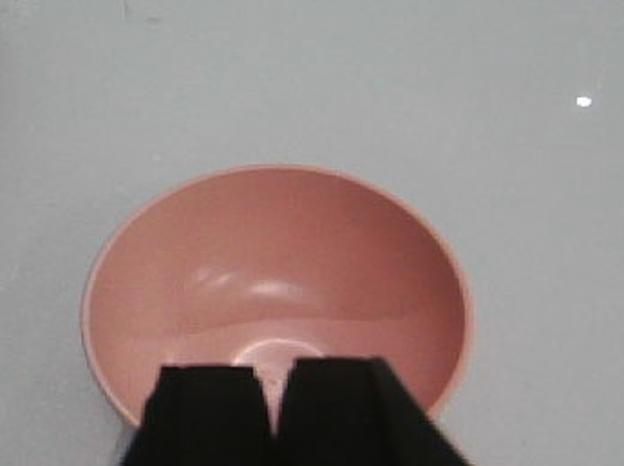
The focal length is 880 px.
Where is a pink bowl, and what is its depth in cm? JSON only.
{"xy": [261, 266], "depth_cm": 39.6}
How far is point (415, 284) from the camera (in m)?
0.369
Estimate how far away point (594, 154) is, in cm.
45.7
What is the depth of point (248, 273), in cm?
39.5
